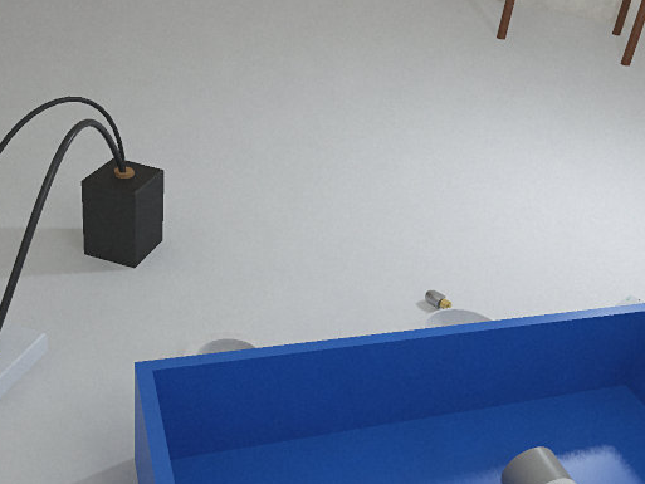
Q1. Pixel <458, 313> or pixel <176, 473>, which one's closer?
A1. Pixel <176, 473>.

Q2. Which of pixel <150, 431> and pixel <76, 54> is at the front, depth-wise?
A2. Pixel <150, 431>.

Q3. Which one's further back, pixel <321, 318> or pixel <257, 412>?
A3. Pixel <321, 318>.

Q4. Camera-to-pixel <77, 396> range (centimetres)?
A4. 80.3cm.

